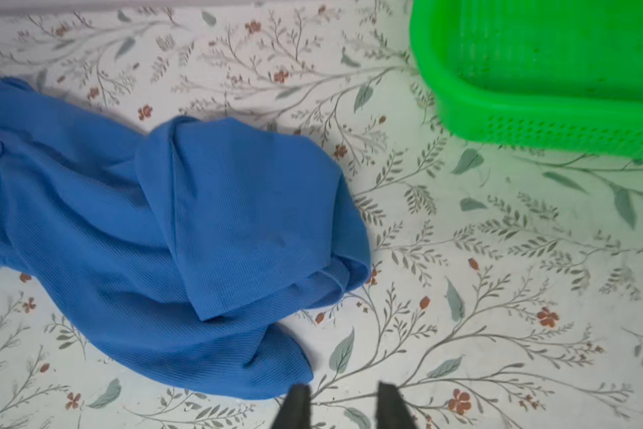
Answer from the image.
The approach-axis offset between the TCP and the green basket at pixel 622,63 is 28 cm.
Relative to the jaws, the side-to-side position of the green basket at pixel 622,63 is 27 cm right.
